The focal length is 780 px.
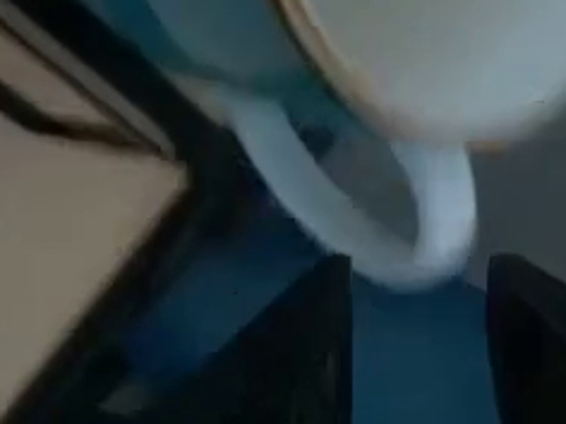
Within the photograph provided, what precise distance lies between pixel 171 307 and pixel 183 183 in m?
0.065

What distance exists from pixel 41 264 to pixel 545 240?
163.2 centimetres

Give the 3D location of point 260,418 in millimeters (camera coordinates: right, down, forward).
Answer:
(-2, 16, 64)

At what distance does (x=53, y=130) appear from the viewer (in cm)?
36.6

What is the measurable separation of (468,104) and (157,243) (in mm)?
291

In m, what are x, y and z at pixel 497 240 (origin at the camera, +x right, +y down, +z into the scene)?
(0.484, 0.065, 1.720)

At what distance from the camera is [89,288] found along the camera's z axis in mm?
392

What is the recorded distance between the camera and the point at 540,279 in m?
0.093

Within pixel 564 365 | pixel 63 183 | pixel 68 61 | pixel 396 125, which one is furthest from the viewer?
pixel 63 183

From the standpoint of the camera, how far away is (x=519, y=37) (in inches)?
5.37

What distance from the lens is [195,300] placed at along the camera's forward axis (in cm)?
41.6

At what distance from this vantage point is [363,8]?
12.2cm

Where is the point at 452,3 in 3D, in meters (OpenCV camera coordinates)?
(0.029, -0.036, 0.130)

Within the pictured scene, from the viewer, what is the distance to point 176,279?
0.410m

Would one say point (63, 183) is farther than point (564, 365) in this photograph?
Yes

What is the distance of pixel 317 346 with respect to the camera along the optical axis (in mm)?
77

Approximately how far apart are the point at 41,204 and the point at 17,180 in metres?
0.016

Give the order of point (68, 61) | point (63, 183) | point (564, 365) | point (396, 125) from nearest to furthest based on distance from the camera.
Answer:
point (564, 365), point (396, 125), point (68, 61), point (63, 183)

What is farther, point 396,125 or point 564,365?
point 396,125

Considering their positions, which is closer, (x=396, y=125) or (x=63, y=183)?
(x=396, y=125)

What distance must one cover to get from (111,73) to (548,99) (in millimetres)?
104

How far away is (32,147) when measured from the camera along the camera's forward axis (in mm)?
363

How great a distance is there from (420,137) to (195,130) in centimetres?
8.7
